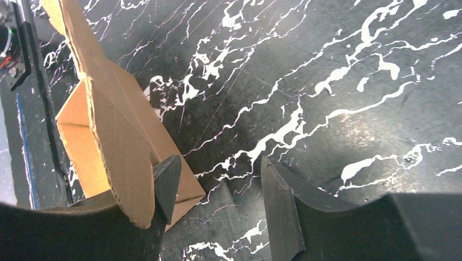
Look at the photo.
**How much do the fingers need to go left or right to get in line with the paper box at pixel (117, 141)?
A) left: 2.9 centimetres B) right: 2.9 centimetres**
A)

